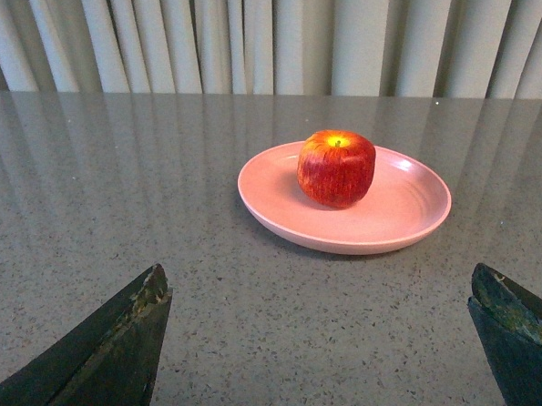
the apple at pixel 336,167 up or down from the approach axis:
down
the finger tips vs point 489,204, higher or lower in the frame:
lower
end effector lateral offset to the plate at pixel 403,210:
10.8 cm to the right
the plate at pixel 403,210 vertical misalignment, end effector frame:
11.6 cm down
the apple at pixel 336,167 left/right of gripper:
right
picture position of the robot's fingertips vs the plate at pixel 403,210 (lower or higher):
lower
